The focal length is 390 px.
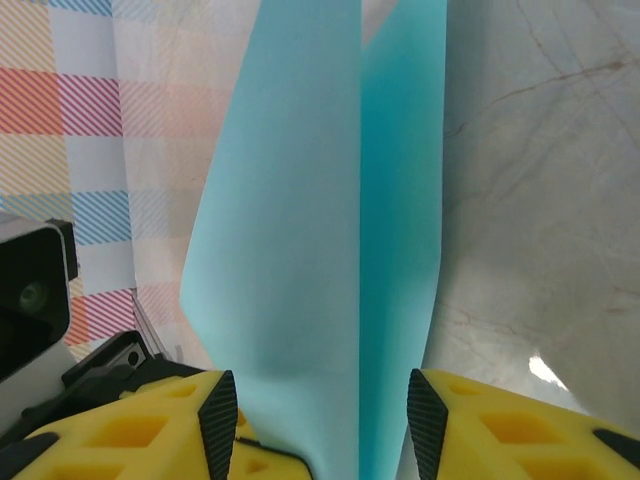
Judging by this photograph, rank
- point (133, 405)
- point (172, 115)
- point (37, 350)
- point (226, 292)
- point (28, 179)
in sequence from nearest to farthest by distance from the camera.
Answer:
point (133, 405)
point (226, 292)
point (37, 350)
point (172, 115)
point (28, 179)

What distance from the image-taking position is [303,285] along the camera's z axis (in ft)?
0.31

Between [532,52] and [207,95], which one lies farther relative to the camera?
[207,95]

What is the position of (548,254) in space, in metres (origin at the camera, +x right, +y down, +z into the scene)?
(0.054, 0.003, 0.091)

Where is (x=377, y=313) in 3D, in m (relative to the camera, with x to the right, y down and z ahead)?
(0.021, 0.024, 0.130)

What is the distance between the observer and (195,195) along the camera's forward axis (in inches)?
12.34

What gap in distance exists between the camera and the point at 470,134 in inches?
4.09

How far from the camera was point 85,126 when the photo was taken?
60.2 cm

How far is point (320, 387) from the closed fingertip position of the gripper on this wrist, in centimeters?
1.0

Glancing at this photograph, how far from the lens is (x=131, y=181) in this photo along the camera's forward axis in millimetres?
558

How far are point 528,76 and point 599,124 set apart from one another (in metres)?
0.02

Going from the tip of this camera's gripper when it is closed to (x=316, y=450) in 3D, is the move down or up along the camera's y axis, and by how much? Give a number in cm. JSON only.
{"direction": "down", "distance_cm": 2.3}

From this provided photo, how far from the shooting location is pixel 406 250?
12.1 cm

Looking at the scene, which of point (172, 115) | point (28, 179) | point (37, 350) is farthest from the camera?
point (28, 179)

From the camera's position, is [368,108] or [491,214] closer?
[491,214]

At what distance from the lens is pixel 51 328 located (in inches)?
4.99

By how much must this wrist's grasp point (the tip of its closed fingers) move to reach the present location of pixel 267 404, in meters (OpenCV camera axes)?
(-0.015, 0.009, 0.014)

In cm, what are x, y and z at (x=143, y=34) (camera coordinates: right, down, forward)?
(-17.7, -21.4, 40.2)

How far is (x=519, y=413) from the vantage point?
0.07 meters

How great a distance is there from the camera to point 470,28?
100 mm

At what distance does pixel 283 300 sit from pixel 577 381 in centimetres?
7.0

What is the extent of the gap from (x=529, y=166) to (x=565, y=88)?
1.8 centimetres

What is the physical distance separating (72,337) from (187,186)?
495 millimetres

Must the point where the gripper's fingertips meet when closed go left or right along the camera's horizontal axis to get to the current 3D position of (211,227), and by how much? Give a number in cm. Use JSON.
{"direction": "left", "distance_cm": 2.6}

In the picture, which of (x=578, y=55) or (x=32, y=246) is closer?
(x=578, y=55)

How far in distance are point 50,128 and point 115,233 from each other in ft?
0.60
